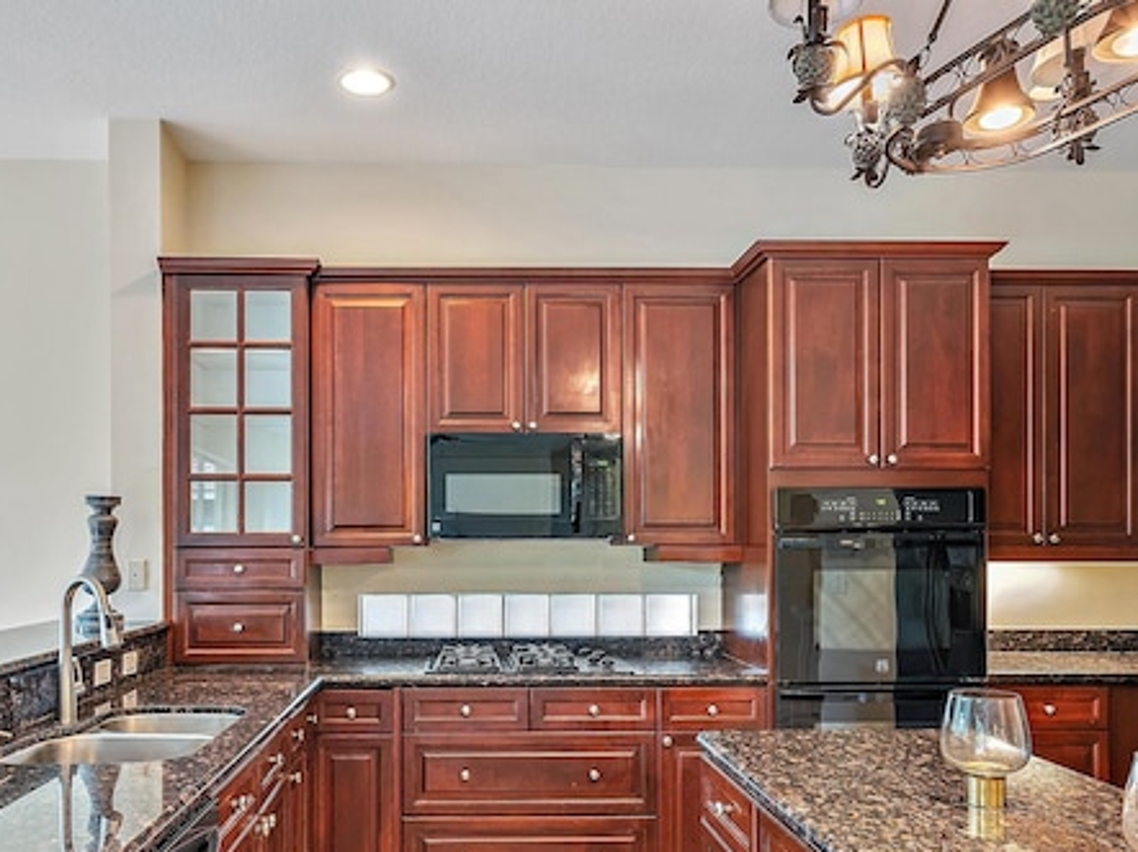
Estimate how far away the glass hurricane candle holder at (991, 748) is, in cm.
151.3
